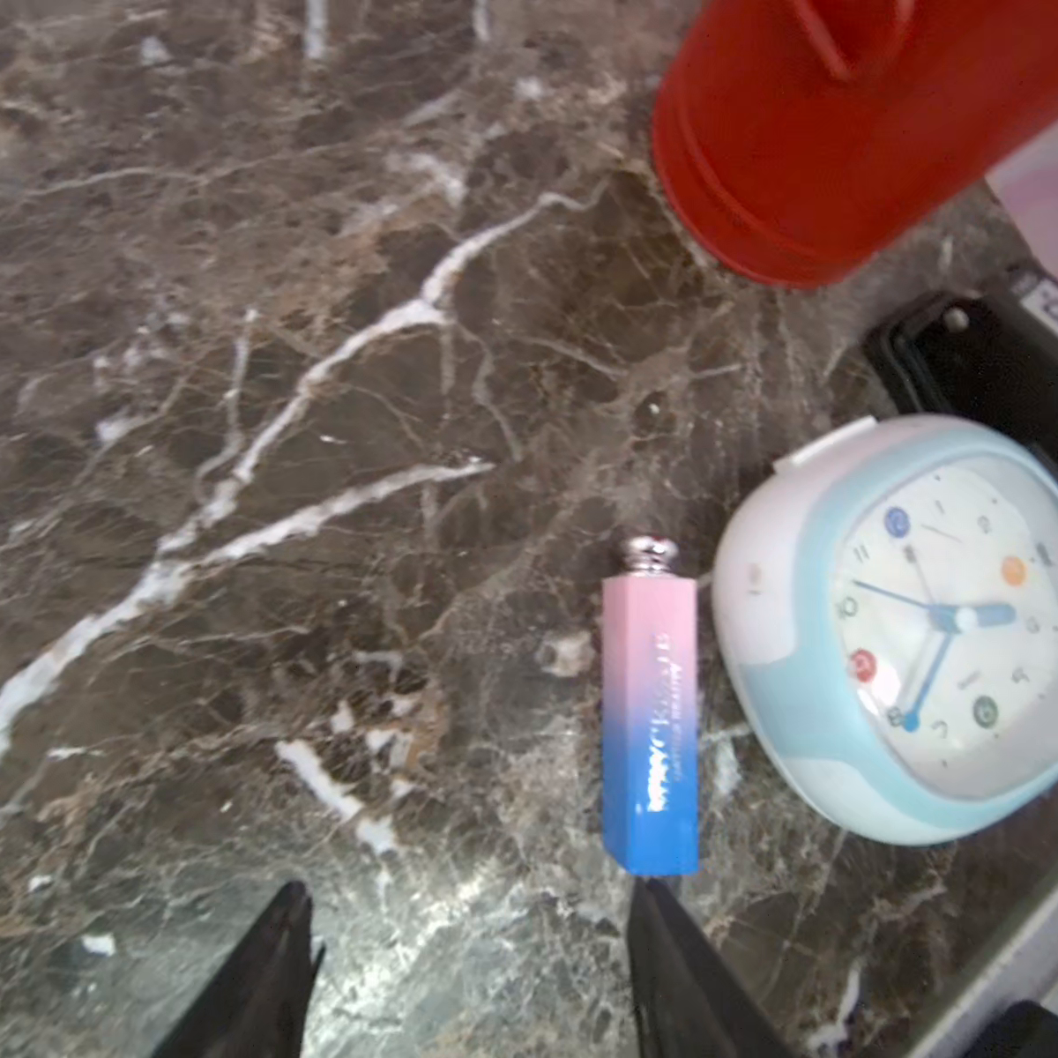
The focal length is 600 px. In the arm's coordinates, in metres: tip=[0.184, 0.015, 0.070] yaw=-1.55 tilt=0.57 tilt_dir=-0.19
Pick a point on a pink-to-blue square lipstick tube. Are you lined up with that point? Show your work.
Pink-to-blue square lipstick tube: pixel (649, 711)
Where the gripper would land: (440, 754)
Gap right in the picture ≈ 0.052 m
Gap up in the picture ≈ 0.014 m
Picture right, in the arm's axes = (cos(yaw), sin(yaw)) = (cos(-1.55), sin(-1.55)) = (0.021, -1.000)
Picture up, in the arm's axes = (-sin(yaw), cos(yaw)) = (1.000, 0.021)
Move = gap right * picture right + gap up * picture up = 0.052 * (0.021, -1.000) + 0.014 * (1.000, 0.021) = (0.015, -0.052) m
New position = tip + move = (0.184, 0.015) + (0.015, -0.052) = (0.199, -0.037) m
Distance to move = sqrt(0.015^2 + (-0.052)^2) = 0.054 m
Lined up (within 0.02 m)? 0.054 >= 0.02, so no
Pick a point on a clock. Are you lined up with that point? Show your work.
Clock: pixel (920, 629)
Where the gripper would land: (440, 754)
Gap right in the picture ≈ 0.124 m
Gap up in the picture ≈ 0.033 m
Picture right, in the arm's axes = (cos(yaw), sin(yaw)) = (cos(-1.55), sin(-1.55)) = (0.021, -1.000)
Picture up, in the arm's axes = (-sin(yaw), cos(yaw)) = (1.000, 0.021)
Move = gap right * picture right + gap up * picture up = 0.124 * (0.021, -1.000) + 0.033 * (1.000, 0.021) = (0.036, -0.123) m
New position = tip + move = (0.184, 0.015) + (0.036, -0.123) = (0.220, -0.108) m
Distance to move = sqrt(0.036^2 + (-0.123)^2) = 0.128 m
Lined up (within 0.02 m)? 0.128 >= 0.02, so no
